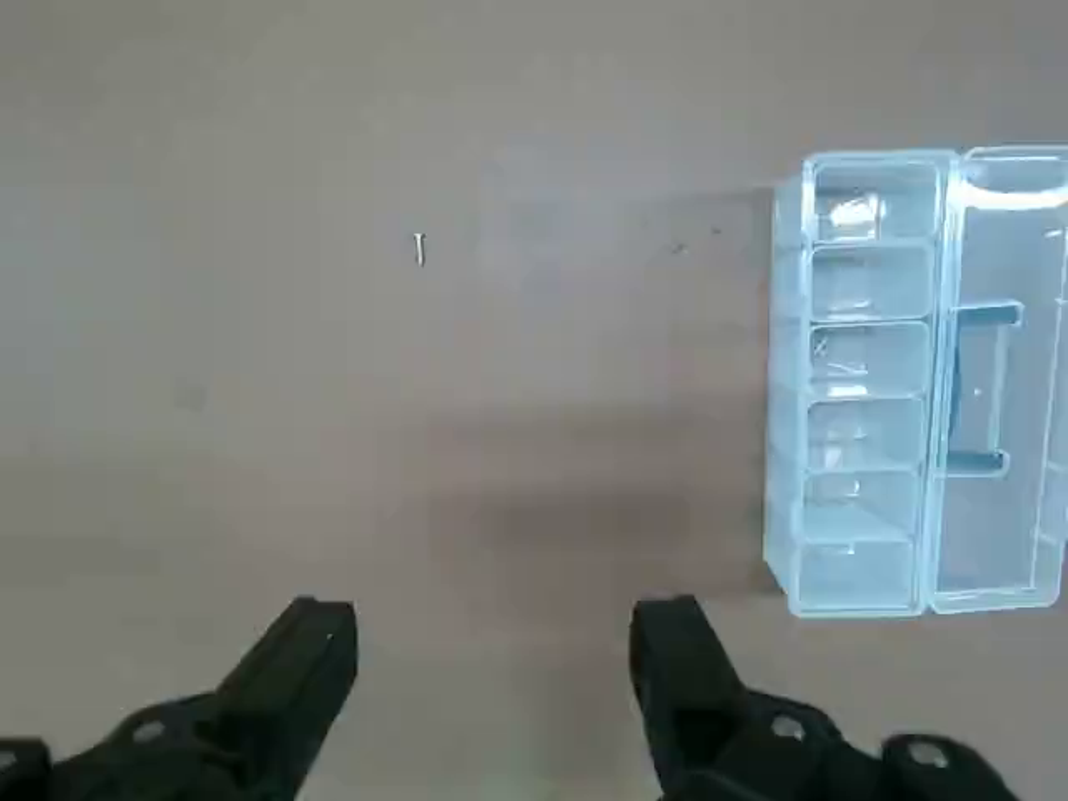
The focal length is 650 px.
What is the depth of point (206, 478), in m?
0.611
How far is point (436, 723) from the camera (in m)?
0.647
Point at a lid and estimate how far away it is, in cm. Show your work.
Position in the image: (998, 446)
Edges: (996, 147), (996, 606)
Size in pixels = 606 - 147 = 459 px
Actual size ~ 36.1 cm
Depth = focal length * actual size / size in pixels = 650 * 36.1 / 459 = 51.1 cm
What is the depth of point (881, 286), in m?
0.551
